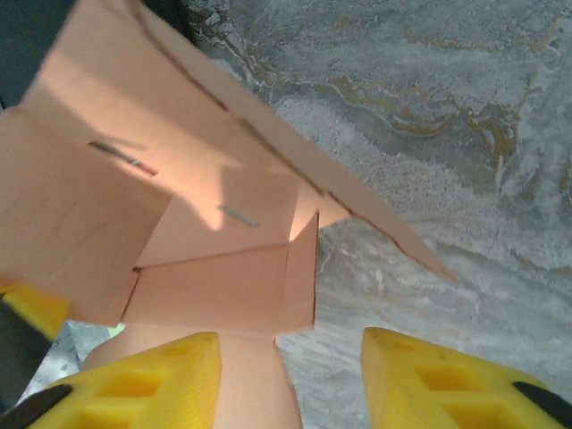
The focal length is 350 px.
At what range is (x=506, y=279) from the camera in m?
0.211

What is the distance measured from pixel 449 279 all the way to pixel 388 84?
0.440ft

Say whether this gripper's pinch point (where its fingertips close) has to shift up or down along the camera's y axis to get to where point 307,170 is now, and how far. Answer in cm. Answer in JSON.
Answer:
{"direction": "up", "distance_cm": 4.8}

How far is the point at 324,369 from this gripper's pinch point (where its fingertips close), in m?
0.243

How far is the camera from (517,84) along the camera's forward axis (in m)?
0.187

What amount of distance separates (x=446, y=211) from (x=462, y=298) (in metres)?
0.059

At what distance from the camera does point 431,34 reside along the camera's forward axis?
20.5cm

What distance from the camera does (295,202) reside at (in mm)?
117

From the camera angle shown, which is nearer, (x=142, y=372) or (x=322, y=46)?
(x=142, y=372)

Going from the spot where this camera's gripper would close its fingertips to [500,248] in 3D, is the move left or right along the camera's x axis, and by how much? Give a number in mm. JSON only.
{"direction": "right", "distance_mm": 128}

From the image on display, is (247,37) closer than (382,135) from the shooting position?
No

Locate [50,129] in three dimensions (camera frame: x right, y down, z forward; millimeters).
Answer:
(-62, -22, 90)

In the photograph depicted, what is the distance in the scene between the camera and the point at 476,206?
0.212 metres

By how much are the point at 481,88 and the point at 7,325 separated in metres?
0.282

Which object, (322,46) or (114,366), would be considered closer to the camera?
(114,366)

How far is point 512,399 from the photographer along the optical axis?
5.8cm

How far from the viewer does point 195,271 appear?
188 millimetres

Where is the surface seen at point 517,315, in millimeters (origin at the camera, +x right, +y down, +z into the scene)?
(142, 62, 212)

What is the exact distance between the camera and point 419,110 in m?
0.218

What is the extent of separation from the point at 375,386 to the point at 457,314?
0.599 feet

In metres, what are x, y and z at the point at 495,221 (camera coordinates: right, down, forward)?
(0.125, 0.004, 0.208)

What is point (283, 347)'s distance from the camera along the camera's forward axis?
33.6 centimetres

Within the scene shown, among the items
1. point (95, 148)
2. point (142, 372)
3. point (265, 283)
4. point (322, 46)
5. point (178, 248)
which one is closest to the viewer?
point (142, 372)

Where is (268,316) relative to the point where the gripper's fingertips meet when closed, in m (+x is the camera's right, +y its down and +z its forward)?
(-0.009, 0.006, 0.048)

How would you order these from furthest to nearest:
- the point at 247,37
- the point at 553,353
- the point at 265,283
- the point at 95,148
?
the point at 247,37
the point at 553,353
the point at 265,283
the point at 95,148

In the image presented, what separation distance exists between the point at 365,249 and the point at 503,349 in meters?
0.108

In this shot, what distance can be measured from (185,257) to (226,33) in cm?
20.0
